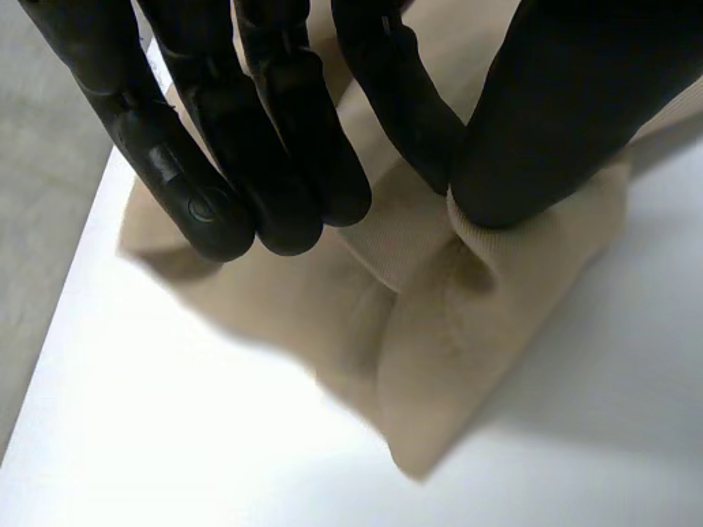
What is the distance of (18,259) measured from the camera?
1.487 ft

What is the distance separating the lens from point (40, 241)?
0.466 m

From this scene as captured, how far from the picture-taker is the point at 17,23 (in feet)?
1.533

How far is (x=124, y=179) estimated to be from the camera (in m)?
0.457
